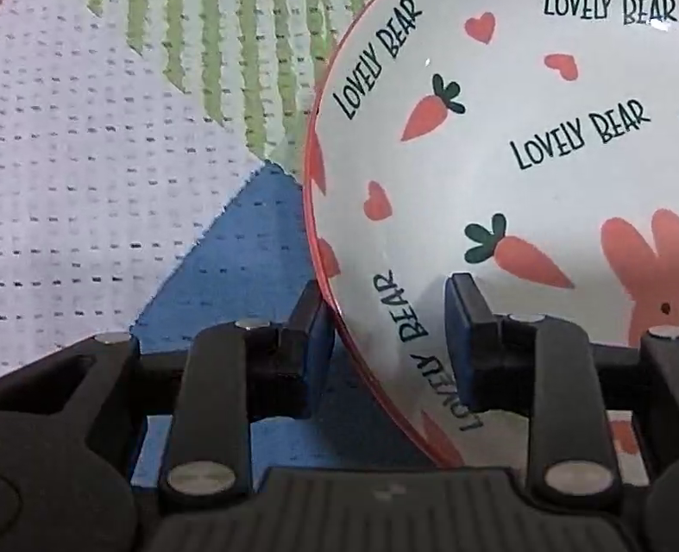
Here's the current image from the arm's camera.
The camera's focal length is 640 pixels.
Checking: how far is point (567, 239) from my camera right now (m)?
0.196
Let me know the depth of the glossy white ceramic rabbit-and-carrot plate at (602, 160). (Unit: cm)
19.9
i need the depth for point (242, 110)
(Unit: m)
0.205
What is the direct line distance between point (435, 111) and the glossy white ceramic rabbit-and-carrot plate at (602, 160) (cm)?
6.0
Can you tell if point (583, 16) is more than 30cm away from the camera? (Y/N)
N.
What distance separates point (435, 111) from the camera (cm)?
19.1
